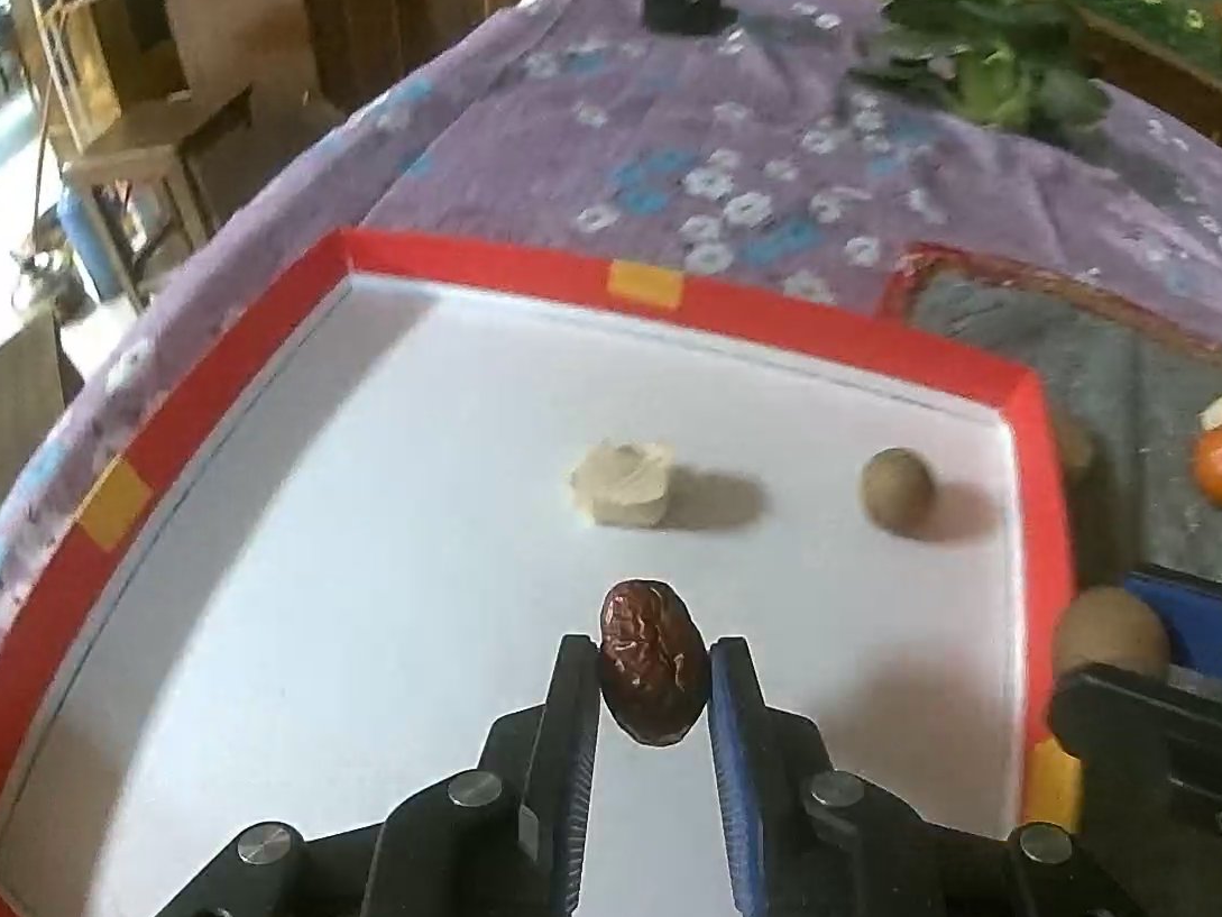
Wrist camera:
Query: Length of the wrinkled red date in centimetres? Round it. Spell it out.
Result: Three centimetres
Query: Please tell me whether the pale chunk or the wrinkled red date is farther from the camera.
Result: The pale chunk
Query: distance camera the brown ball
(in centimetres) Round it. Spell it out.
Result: Eighteen centimetres
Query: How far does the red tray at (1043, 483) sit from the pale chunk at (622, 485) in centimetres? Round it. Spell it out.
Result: Twelve centimetres
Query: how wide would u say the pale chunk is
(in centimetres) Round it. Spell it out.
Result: Three centimetres
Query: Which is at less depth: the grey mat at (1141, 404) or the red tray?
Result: The red tray
